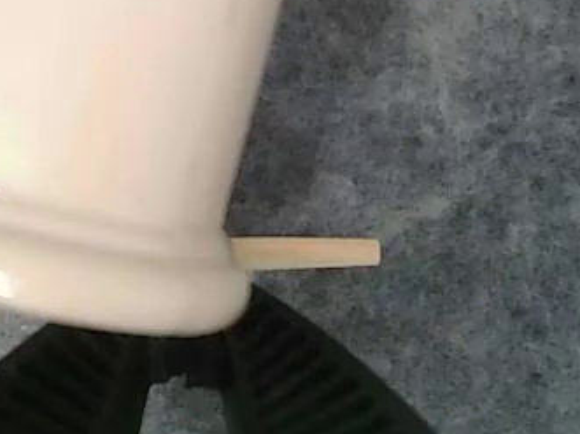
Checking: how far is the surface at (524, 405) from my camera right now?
roughly 140 mm
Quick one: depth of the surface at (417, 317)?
roughly 137 mm
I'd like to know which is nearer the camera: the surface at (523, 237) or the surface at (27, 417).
the surface at (27, 417)
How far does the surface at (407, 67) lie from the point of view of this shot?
roughly 137 mm
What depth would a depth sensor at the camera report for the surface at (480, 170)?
roughly 139 mm
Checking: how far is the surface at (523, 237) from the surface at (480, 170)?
roughly 14 mm
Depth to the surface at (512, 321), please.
roughly 140 mm
